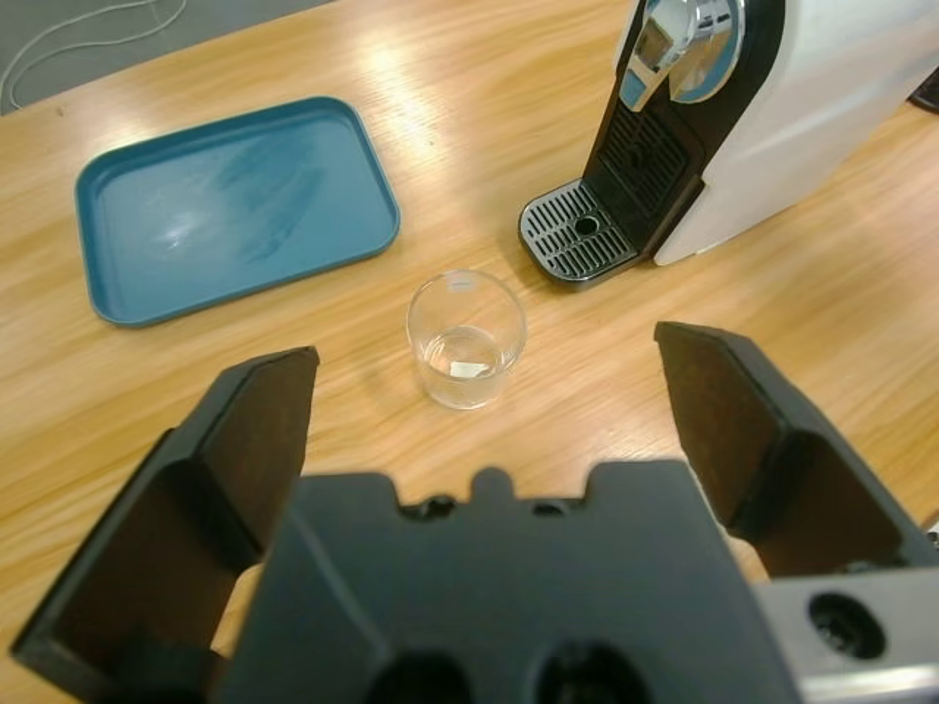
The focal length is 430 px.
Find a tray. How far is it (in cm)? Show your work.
Location: (203, 216)
Endpoints: (83, 251), (378, 161)
Apparent size = √((378 - 83)² + (251 - 161)²) = 308 px
Actual size ≈ 24.1 cm
Distance from the camera = focal length × actual size / apparent size = 430 × 24.1 / 308 = 33.6 cm
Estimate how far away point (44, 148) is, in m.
0.365
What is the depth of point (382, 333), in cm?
33.7
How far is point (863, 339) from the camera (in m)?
0.363
